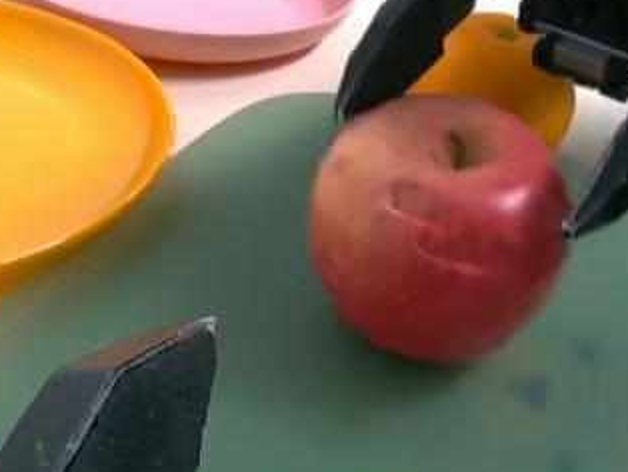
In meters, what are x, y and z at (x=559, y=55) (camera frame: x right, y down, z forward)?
(0.080, -0.059, 0.251)

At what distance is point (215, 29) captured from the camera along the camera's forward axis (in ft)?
1.39

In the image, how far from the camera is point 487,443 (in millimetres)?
220

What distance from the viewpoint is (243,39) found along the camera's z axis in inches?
14.66

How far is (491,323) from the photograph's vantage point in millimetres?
216

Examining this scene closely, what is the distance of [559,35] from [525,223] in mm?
79

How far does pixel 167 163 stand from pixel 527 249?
162 mm

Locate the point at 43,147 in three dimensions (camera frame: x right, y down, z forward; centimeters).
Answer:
(-10.2, -3.3, 31.7)

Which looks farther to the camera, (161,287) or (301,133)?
(301,133)

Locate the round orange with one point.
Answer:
[503, 75]

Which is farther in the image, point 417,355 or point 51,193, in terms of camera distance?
point 51,193

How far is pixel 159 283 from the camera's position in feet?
0.85

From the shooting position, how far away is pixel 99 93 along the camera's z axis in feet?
1.12

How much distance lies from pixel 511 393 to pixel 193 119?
188 millimetres

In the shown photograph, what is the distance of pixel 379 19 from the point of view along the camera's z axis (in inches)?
9.71

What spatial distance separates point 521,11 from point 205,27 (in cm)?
20.8

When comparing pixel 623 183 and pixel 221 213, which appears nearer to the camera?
pixel 623 183

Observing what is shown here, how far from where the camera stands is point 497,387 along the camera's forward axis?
0.781 feet
